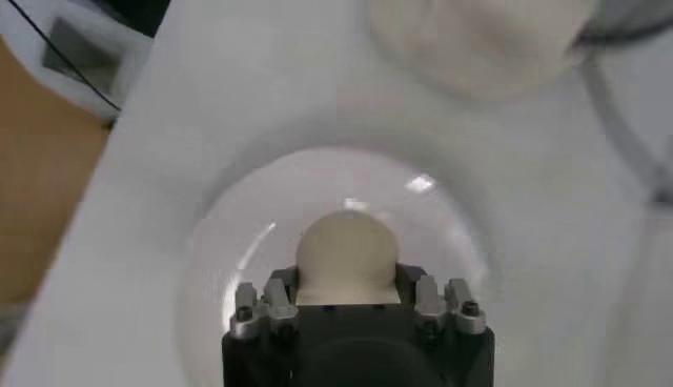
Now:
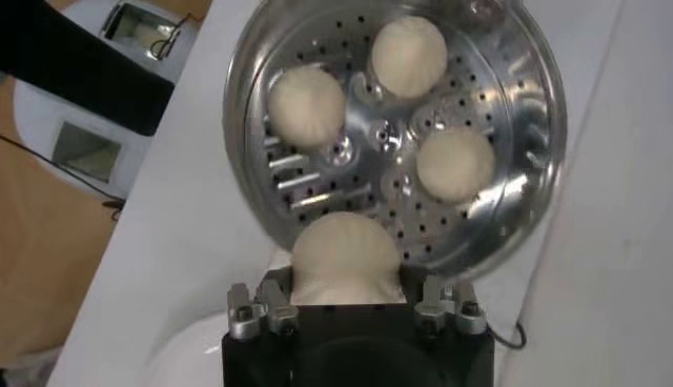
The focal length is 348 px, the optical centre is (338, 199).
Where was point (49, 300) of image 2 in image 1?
[39, 245]
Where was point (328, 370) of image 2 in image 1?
on the gripper
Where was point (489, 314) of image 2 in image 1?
[629, 177]
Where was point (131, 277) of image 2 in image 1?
[176, 111]
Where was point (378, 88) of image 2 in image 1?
out of view
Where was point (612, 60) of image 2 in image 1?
out of view
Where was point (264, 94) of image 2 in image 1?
out of view
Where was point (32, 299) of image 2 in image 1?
[17, 244]
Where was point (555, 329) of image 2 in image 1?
out of view
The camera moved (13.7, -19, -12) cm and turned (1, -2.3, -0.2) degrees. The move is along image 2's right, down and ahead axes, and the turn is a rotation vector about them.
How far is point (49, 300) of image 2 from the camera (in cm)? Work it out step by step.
In image 1: (39, 245)
Lens distortion: small
Corrected for the turn = (39, 245) rotated by (-1, 2.3, 0.2) degrees = (62, 249)
Parallax in y = 249 − 300 = -51 px
Pixels from centre = 249 − 199 = 50 px
Depth = (focal length × move down − pixels from centre × move ahead) / parallax = (348 × (-19) − 50 × (-12)) / (-51) = (-6612 − (-600)) / (-51) = -6012 / (-51) = 117.9 cm
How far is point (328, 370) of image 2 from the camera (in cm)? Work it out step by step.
In image 1: it moves with the camera, so can't triangulate
Depth by eye ≈ 12.4 cm
